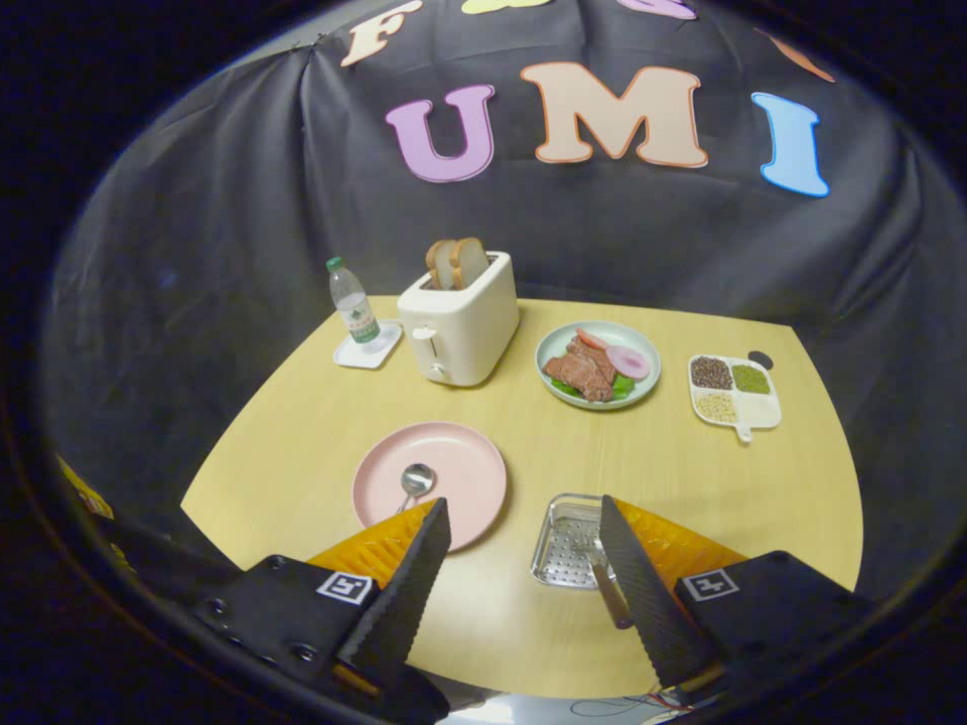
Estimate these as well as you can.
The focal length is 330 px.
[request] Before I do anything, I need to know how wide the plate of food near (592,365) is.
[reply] Maybe 20.6 centimetres.
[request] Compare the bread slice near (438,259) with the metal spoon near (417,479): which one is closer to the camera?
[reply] The metal spoon.
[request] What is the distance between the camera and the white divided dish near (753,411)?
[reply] 42.7 centimetres or so.
